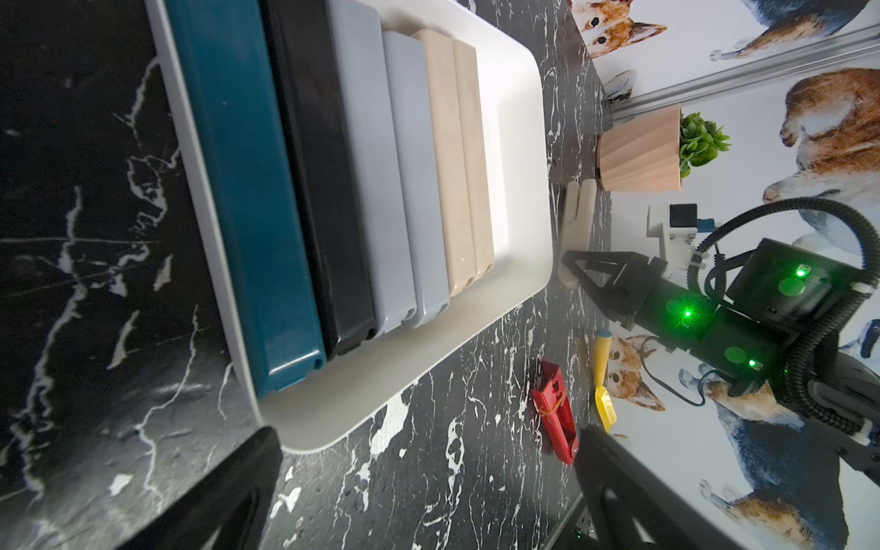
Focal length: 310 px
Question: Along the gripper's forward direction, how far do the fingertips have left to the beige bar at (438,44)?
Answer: 13.4 cm.

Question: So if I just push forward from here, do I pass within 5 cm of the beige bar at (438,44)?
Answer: No.

